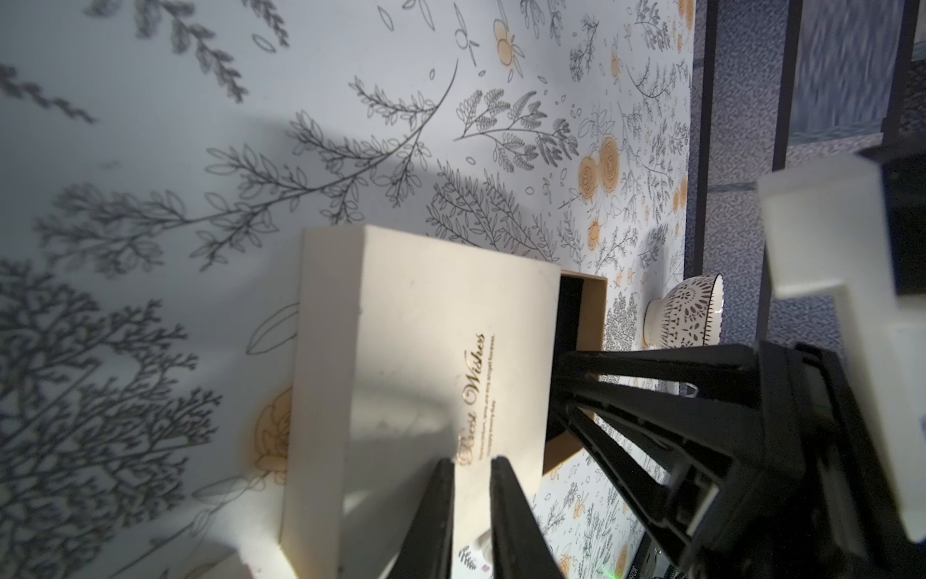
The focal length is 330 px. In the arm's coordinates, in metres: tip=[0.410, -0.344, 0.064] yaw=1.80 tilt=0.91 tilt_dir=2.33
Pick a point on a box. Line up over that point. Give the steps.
Box: at (429, 318)
Spot straight below the gripper: (458, 467)
Gap right in the image ≈ -0.013 m
Gap up in the image ≈ 0.044 m
Image right, in the arm's axes = (cos(yaw), sin(yaw)) = (cos(1.80), sin(1.80)) = (-0.227, 0.974)
Image up, in the arm's axes = (-sin(yaw), cos(yaw)) = (-0.974, -0.227)
Move = gap right * image right + gap up * image up = -0.013 * (-0.227, 0.974) + 0.044 * (-0.974, -0.227) = (-0.040, -0.023) m
New position = tip + move = (0.410, -0.344) + (-0.040, -0.023) = (0.370, -0.367) m
Length of the move = sqrt((-0.040)^2 + (-0.023)^2) = 0.046 m
Lined up before moving (within 0.02 m)? 0.046 >= 0.02, so no
